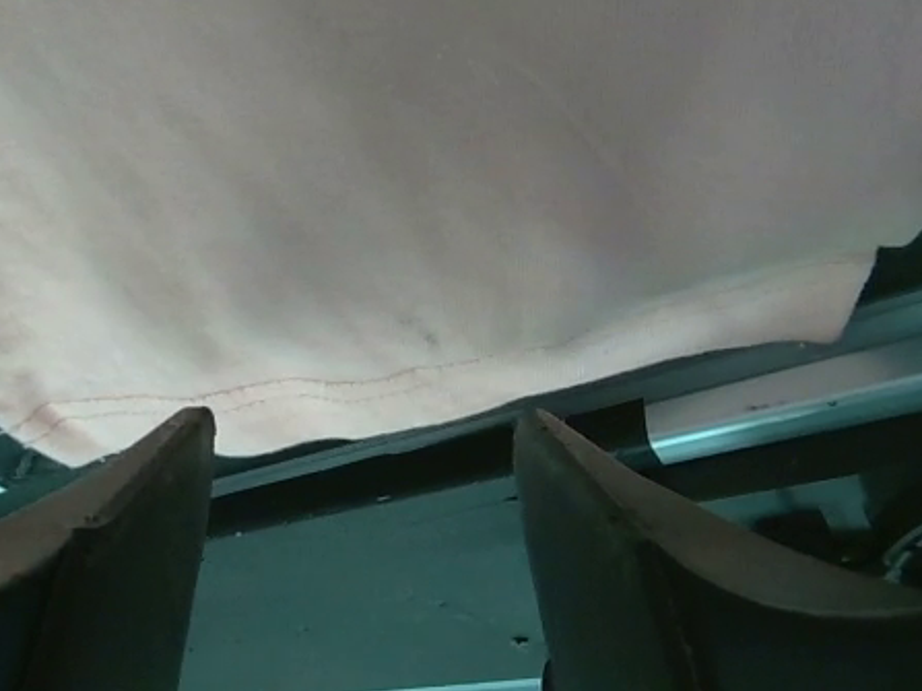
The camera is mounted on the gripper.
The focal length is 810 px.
Prompt: After the wrist spins the camera 180 degrees about its viewing axis, where does the pink cloth at (310,128) appear, right or left? Format: JSON
Response: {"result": "right"}

Prompt: If the image were mistakenly rotated 180 degrees, which side of centre would the pink cloth at (310,128) land on, right or left? Format: JSON
Response: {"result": "right"}

